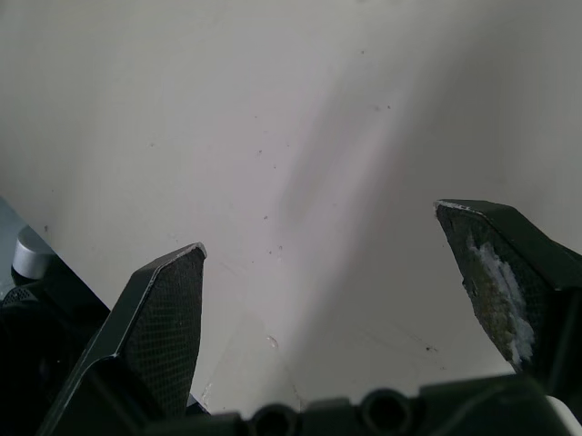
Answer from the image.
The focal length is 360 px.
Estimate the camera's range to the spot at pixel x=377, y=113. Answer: The spot at pixel x=377, y=113 sits about 15.3 cm away.
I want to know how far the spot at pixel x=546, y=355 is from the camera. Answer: Its depth is about 6.3 cm.
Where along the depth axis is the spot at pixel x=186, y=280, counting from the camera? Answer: 9.1 cm, roughly.
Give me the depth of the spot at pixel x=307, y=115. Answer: It's about 16.7 cm away.
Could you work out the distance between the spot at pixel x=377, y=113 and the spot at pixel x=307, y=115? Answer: It comes to 3.3 cm.
